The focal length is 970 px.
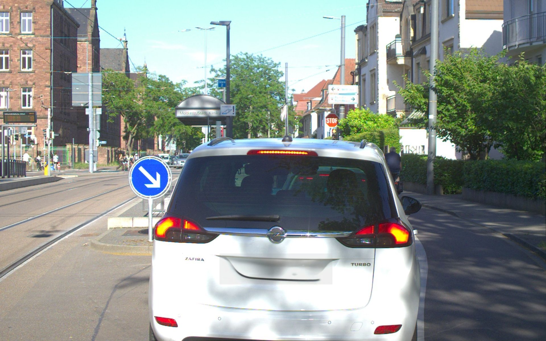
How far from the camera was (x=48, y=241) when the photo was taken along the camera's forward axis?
54.7 feet

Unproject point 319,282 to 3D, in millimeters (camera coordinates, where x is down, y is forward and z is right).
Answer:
(710, 6045, 299)

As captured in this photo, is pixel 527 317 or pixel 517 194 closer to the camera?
pixel 527 317

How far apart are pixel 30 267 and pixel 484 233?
32.2ft

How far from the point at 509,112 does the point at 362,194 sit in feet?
81.9

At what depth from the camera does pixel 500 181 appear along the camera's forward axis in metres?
27.6

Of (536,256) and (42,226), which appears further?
(42,226)

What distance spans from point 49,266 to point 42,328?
15.3ft

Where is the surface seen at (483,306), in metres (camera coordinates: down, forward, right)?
(1.46, 10.25, 2.24)

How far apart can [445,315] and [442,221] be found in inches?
524

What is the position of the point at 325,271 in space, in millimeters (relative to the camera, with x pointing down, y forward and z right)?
(628, 5905, 330)

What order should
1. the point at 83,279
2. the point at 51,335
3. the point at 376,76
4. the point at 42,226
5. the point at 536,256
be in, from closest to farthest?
the point at 51,335
the point at 83,279
the point at 536,256
the point at 42,226
the point at 376,76

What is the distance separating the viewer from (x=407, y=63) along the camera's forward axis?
6685 centimetres

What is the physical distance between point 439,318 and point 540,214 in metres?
15.4

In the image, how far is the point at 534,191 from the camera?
24.7 metres

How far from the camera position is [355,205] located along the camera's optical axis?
602 centimetres

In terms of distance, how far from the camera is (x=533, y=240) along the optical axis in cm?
1719

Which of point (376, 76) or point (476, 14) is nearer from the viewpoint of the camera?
point (476, 14)

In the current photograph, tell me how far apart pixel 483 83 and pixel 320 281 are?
2582 cm

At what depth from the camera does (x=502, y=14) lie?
4947 centimetres

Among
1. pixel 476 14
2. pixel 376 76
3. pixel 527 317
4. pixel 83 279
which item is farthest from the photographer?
pixel 376 76

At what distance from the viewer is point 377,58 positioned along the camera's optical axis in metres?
71.1

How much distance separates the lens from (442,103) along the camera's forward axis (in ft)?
113
